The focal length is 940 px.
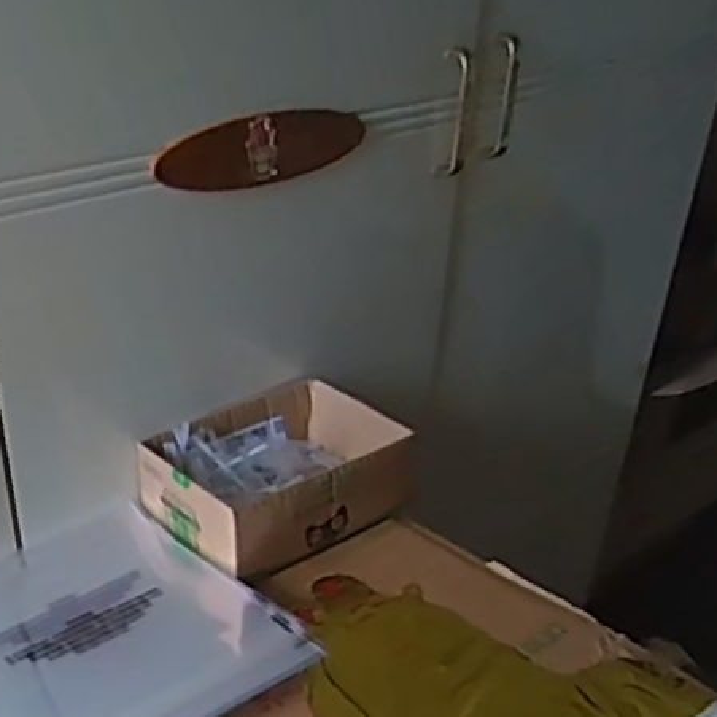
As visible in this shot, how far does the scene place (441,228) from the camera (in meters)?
0.898

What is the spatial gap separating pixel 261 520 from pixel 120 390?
0.803ft

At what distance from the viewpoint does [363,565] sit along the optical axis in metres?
0.716

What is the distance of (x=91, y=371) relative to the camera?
0.822 metres

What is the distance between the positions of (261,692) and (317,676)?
40mm

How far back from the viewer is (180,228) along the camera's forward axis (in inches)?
32.79

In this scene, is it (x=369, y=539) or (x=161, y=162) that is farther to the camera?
(x=369, y=539)

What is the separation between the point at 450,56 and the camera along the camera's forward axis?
81.6cm

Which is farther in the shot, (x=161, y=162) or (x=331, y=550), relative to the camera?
(x=331, y=550)

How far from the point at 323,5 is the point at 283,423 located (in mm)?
334

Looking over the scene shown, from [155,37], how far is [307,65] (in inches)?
5.24

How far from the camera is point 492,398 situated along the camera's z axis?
1439 mm

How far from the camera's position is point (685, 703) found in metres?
0.596

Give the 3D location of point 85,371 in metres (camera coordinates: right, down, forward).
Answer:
(-0.243, 0.012, 0.820)

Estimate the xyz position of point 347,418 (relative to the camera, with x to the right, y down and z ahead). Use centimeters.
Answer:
(-1.1, 5.4, 81.3)

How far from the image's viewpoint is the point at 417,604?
676 mm

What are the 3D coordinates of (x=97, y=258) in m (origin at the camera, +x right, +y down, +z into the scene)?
(-0.226, -0.084, 0.810)

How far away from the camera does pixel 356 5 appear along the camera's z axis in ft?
2.559

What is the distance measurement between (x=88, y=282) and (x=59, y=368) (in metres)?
0.079
